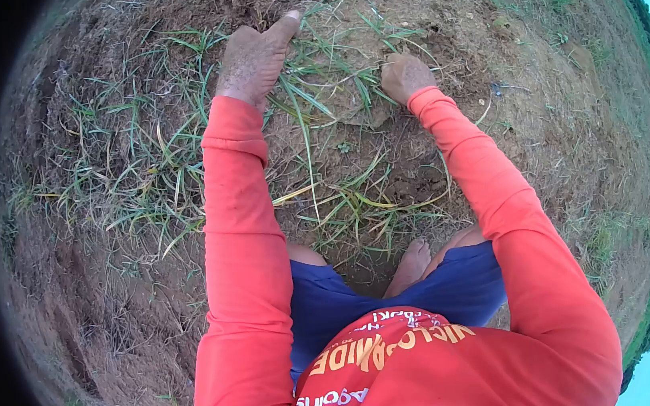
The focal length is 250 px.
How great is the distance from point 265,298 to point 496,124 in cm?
65.5

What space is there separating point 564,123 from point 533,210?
67.5cm

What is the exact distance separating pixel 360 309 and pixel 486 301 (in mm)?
256

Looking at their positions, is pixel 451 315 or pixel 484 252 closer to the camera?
pixel 484 252

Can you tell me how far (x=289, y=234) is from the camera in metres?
0.636

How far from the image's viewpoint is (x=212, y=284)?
0.241 m

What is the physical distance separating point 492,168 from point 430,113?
128 millimetres

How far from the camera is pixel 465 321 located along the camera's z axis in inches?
16.18

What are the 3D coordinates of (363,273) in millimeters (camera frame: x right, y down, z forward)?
(107, 202, 680)

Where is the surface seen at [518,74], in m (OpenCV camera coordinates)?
(0.545, -0.389, 0.477)

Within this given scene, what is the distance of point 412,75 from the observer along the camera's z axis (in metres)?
0.356

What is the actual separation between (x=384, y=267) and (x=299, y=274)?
1.378ft

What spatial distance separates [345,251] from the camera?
663mm

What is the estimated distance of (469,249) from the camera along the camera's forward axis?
379 mm

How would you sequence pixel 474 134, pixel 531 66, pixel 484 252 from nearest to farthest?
pixel 474 134, pixel 484 252, pixel 531 66

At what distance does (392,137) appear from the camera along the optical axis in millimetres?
533

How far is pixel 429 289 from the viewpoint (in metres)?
0.422

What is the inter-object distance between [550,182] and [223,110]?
957mm

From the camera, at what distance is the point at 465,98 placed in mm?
480

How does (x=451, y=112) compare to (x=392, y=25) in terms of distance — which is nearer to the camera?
(x=451, y=112)

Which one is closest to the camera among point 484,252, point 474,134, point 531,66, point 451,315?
point 474,134

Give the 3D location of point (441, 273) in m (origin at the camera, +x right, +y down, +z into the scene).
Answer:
(0.216, 0.133, 0.413)
